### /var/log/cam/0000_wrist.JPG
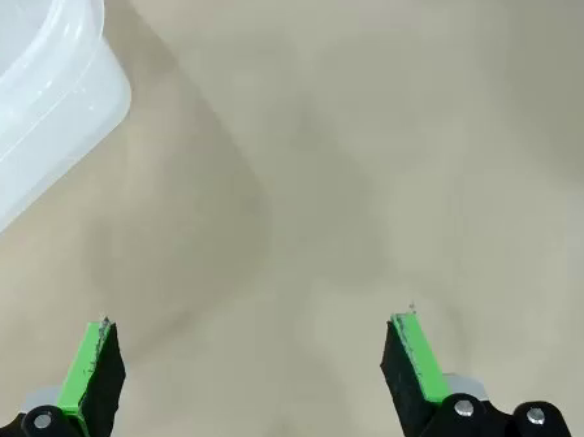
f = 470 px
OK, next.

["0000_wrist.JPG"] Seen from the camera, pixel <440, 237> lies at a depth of 9 in.
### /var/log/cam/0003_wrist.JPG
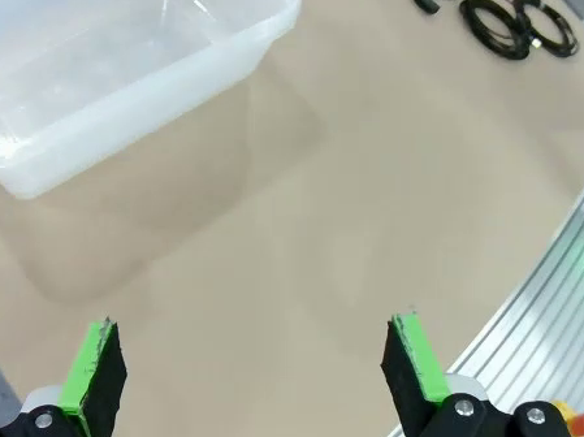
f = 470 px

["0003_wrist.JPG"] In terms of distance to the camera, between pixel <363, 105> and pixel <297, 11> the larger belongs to pixel <363, 105>.
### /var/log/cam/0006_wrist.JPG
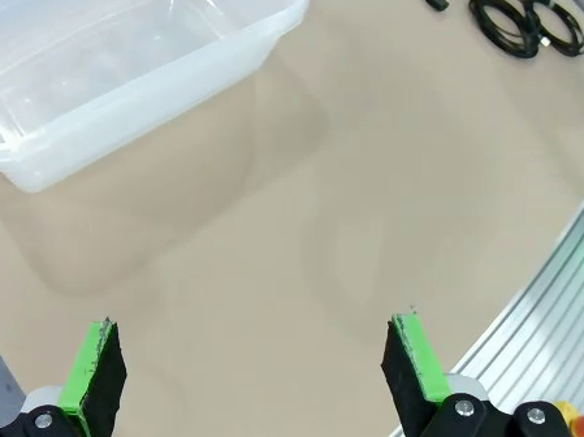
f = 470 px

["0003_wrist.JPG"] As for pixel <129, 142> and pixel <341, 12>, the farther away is pixel <341, 12>.
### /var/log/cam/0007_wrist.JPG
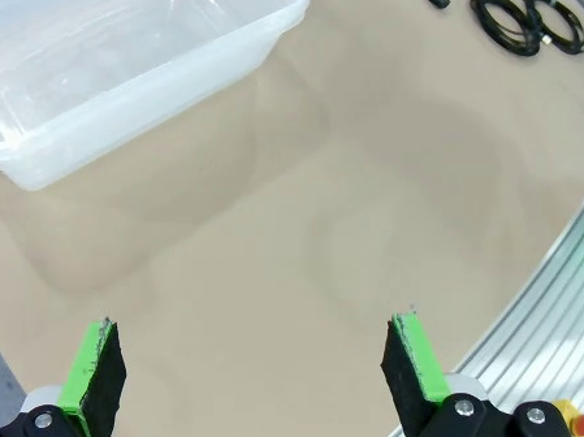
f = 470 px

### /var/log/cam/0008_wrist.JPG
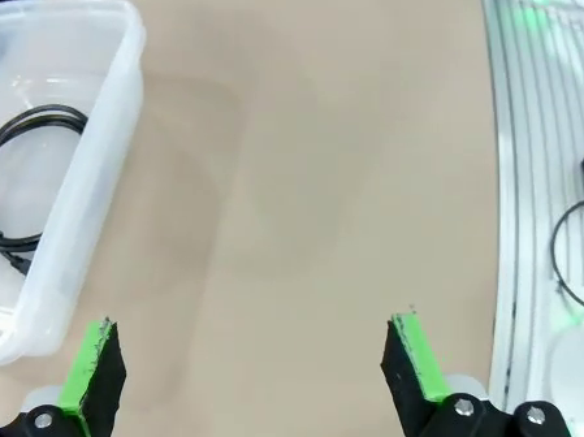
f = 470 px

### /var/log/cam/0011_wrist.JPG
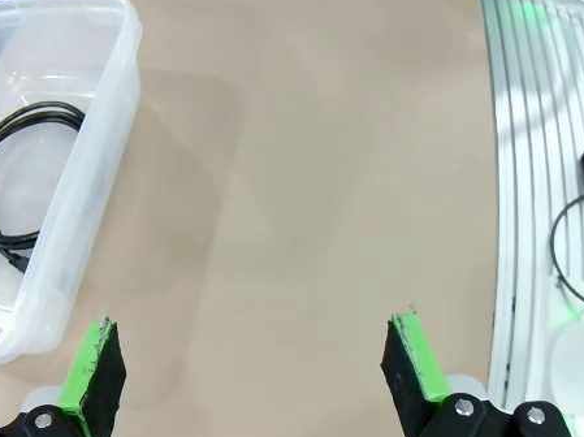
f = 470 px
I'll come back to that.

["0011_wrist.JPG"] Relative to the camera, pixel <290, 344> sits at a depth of 15 in.
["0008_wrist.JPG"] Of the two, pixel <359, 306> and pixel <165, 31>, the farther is pixel <165, 31>.
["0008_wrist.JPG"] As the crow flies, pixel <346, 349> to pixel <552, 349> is 13 in.
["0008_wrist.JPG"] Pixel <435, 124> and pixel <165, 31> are 13 in apart.
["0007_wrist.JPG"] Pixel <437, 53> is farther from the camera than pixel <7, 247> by 9 in.
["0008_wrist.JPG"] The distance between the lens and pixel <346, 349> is 15 in.
